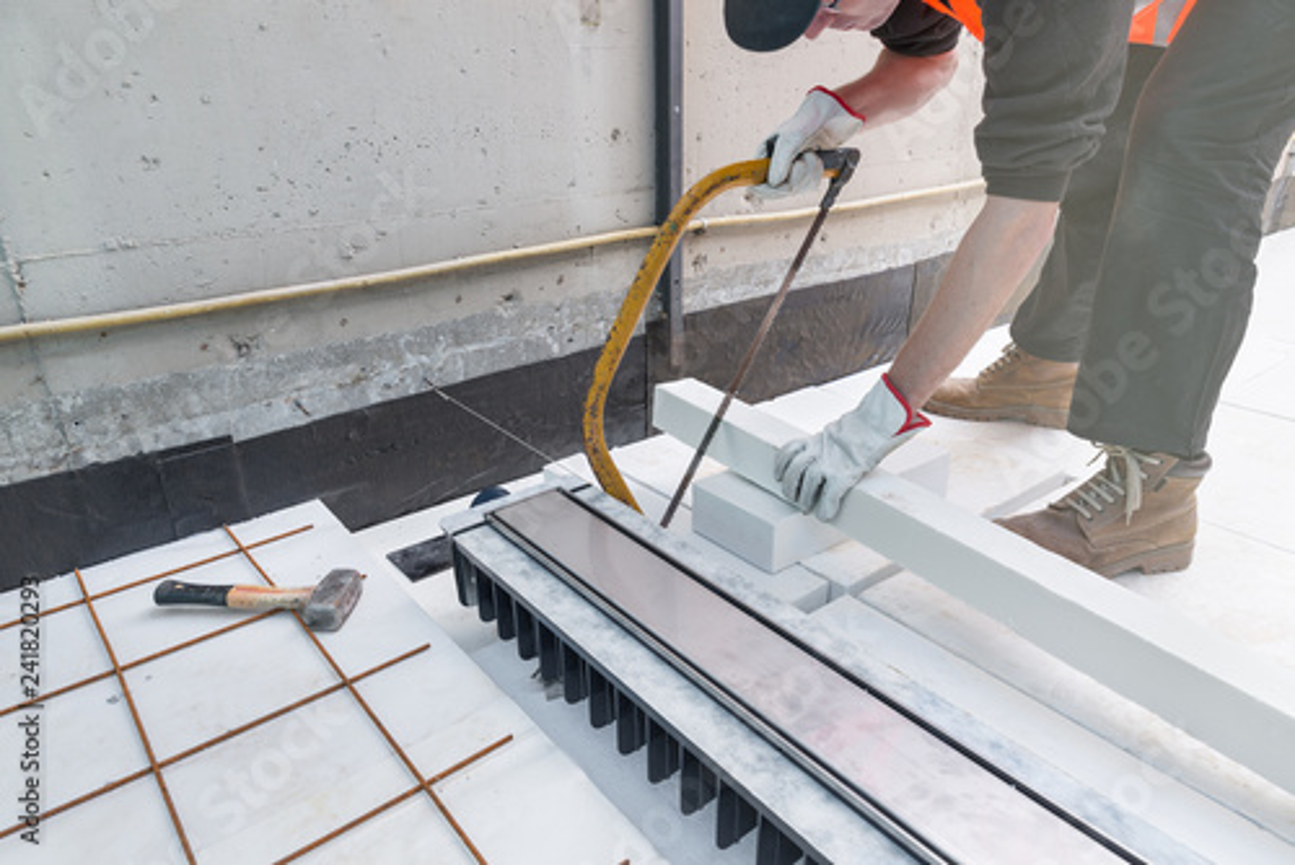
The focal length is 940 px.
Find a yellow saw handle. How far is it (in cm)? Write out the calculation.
Location: (641, 304)
Edge pixels: (589, 462), (726, 167)
Apparent size = √((726 - 589)² + (462 - 167)²) = 325 px
Physical size ≈ 43.5 cm
Depth = focal length × physical size / apparent size = 940 × 43.5 / 325 = 125.8 cm
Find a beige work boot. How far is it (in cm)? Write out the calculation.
Location: (1122, 514)
Edge pixels: (1001, 524), (1195, 495)
Apparent size = √((1195 - 1001)² + (524 - 495)²) = 196 px
Physical size ≈ 27.8 cm
Depth = focal length × physical size / apparent size = 940 × 27.8 / 196 = 133.3 cm
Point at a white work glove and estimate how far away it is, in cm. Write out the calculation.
Location: (845, 449)
Edge pixels: (788, 498), (907, 402)
Apparent size = √((907 - 788)² + (498 - 402)²) = 153 px
Physical size ≈ 21.1 cm
Depth = focal length × physical size / apparent size = 940 × 21.1 / 153 = 129.6 cm
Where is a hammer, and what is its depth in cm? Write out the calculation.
Location: (260, 596)
Edge pixels: (154, 594), (358, 599)
Apparent size = √((358 - 154)² + (599 - 594)²) = 204 px
Physical size ≈ 24.9 cm
Depth = focal length × physical size / apparent size = 940 × 24.9 / 204 = 114.7 cm
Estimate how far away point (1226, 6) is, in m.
1.204
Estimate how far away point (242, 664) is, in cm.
109.3
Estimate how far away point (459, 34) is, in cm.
152.5
